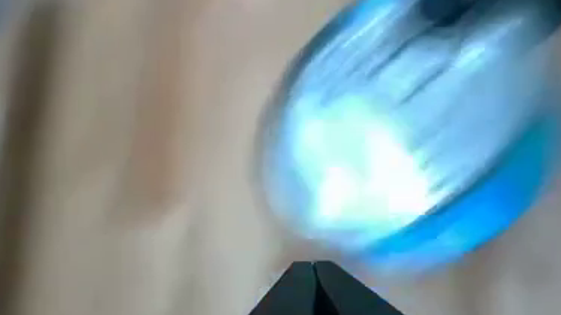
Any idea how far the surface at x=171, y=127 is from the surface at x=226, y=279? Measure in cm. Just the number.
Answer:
8
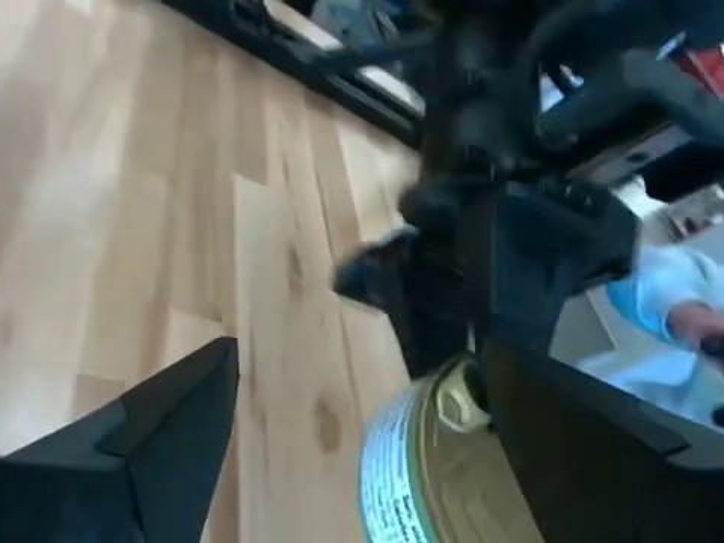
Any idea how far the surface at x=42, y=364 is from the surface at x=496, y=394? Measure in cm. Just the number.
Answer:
21
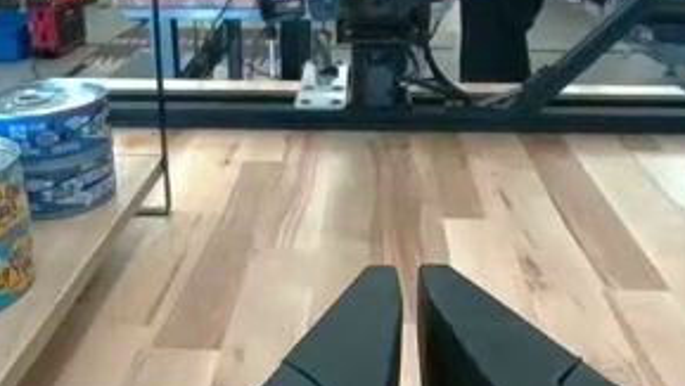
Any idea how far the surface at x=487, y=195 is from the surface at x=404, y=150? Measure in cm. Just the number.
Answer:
12
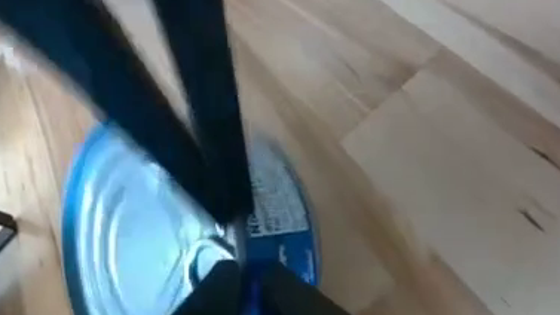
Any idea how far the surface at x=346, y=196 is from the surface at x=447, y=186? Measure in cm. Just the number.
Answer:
3
